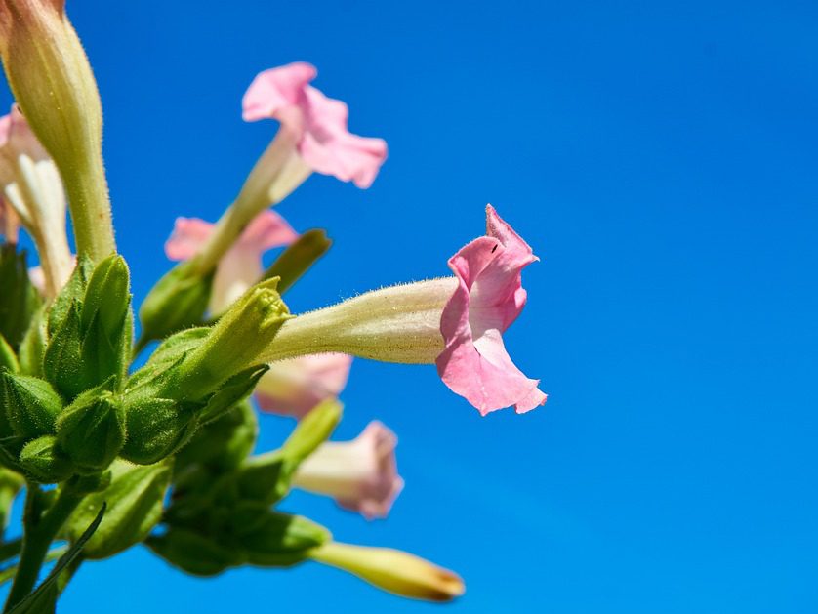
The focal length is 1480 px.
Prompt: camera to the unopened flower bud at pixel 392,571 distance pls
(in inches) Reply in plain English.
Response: The unopened flower bud at pixel 392,571 sits about 9.0 in away.

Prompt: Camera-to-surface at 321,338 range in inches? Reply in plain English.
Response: The camera is 6.5 in from the surface at 321,338.

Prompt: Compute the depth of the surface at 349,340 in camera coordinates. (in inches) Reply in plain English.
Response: The depth is 6.4 in.

